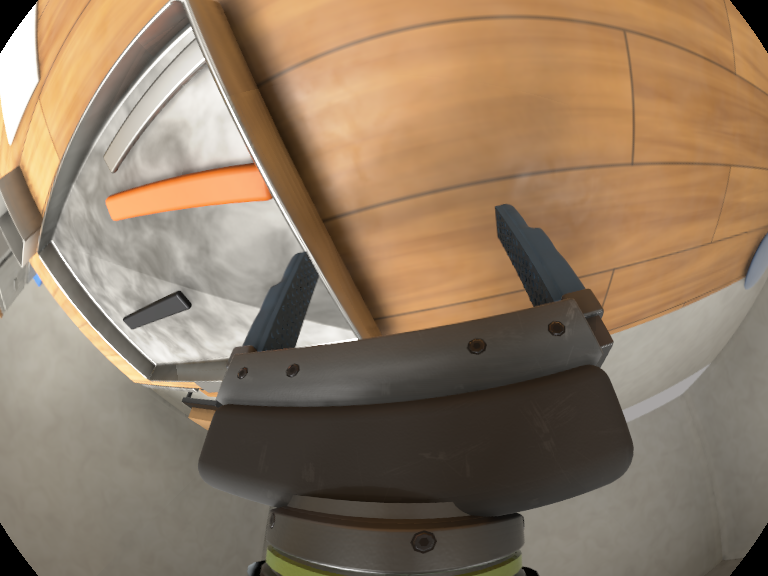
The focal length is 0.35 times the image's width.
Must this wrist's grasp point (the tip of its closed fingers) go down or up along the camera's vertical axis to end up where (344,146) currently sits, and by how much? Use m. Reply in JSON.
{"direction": "up", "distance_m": 0.073}

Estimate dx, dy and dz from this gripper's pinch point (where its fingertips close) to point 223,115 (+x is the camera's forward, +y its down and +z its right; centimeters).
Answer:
(-0.6, -10.0, -12.7)

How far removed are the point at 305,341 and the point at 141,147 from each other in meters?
0.279

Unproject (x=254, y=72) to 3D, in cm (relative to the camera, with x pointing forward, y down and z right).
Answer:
(13.1, -15.0, -9.0)

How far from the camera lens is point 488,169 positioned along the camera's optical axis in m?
0.176

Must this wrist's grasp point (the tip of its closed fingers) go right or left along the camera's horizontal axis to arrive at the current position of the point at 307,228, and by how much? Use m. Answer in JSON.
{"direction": "left", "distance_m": 0.062}

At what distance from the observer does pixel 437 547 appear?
28 millimetres

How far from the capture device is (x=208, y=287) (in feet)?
0.855

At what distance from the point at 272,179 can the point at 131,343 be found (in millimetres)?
529

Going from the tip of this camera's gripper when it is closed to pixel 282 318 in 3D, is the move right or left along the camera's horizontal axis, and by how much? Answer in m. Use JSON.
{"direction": "left", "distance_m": 0.057}

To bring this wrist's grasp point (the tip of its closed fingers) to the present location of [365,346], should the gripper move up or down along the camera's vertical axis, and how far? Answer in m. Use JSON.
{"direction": "down", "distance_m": 0.042}

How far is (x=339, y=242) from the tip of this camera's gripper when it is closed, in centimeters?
8.8

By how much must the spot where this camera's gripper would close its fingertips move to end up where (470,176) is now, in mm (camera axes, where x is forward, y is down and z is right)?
(29, -56, 55)

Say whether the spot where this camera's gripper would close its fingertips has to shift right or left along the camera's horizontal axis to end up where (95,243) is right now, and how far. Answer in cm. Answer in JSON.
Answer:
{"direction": "left", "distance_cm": 41.0}

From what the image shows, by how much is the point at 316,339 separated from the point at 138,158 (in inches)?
10.95

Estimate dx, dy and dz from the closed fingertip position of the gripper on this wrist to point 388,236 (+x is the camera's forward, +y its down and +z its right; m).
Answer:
(0.068, -0.016, -0.005)

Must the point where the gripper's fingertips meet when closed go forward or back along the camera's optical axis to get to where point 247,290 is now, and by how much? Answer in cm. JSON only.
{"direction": "forward", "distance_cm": 10.8}

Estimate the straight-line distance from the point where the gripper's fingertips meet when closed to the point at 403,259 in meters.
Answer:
0.082

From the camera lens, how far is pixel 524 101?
0.456 feet

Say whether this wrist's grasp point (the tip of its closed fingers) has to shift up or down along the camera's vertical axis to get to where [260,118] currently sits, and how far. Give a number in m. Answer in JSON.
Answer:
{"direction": "up", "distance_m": 0.083}
